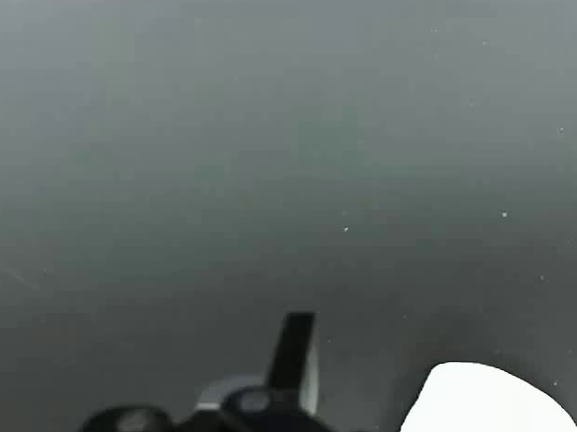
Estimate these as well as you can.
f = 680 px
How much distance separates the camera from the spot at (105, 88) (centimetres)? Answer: Approximately 51.4 centimetres.
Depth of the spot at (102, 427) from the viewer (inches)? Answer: Approximately 4.3 inches.
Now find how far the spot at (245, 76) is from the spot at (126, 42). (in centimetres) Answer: Approximately 8.5 centimetres.
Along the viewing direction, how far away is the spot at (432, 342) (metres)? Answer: Approximately 0.533 metres.
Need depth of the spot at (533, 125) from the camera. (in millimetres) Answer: Approximately 483 millimetres.
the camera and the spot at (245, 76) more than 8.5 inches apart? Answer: Yes.
